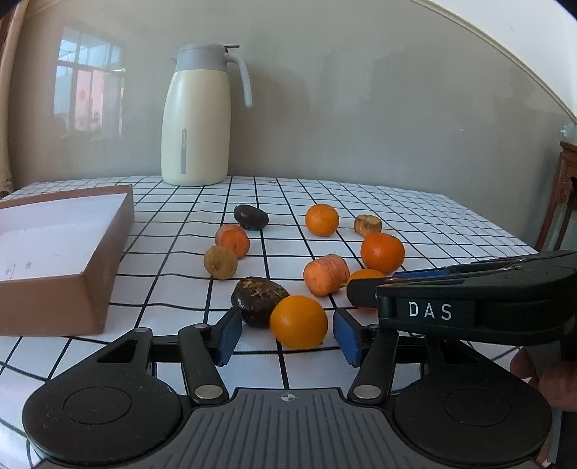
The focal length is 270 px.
In cm, what is the displacement from the camera's optical center to the cream thermos jug? Use the axes x right, y down, z forward.
(-15.9, -17.5, 42.1)
